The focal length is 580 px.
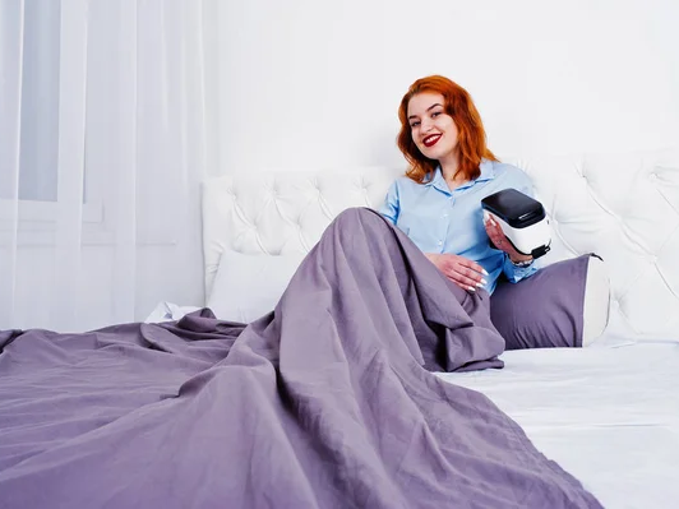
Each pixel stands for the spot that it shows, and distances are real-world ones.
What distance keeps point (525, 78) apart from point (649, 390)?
118 centimetres

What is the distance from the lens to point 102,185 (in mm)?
1698

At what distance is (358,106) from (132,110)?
0.77m

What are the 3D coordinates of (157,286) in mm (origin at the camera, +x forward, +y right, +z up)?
(1942, -615, -108)

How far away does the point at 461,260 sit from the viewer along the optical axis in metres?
1.37

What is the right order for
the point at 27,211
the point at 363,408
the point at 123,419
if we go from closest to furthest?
the point at 123,419 < the point at 363,408 < the point at 27,211

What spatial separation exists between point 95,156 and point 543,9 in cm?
143

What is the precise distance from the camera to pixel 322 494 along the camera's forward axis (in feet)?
1.80

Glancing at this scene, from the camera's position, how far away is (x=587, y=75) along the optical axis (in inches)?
69.3

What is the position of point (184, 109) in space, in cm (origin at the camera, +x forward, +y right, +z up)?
(206, -55, 52)

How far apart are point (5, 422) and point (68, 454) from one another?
9.9 inches

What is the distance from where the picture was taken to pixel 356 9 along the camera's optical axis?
2050mm

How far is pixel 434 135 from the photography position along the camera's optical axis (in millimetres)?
1719

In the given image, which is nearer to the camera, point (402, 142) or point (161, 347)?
point (161, 347)

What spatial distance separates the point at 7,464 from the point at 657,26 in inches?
74.1

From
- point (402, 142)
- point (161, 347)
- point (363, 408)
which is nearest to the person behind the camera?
point (363, 408)

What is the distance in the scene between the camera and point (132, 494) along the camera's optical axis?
0.50 meters

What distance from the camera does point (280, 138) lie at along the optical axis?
219 cm

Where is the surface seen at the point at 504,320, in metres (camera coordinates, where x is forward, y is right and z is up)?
(1.42, 0.40, -0.16)

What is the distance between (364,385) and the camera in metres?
0.80

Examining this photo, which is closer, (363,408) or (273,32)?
(363,408)

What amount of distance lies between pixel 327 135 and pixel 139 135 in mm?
652

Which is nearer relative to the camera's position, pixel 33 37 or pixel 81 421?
pixel 81 421
